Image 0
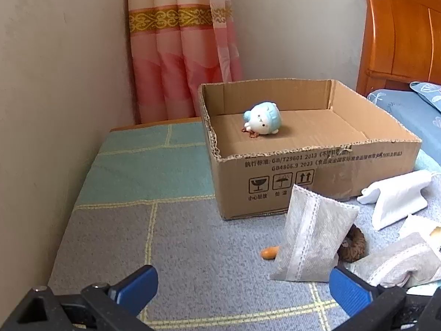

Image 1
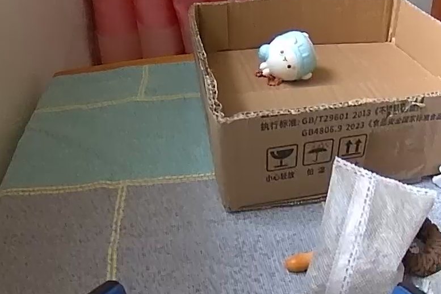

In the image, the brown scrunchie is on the right.
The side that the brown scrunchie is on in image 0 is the right.
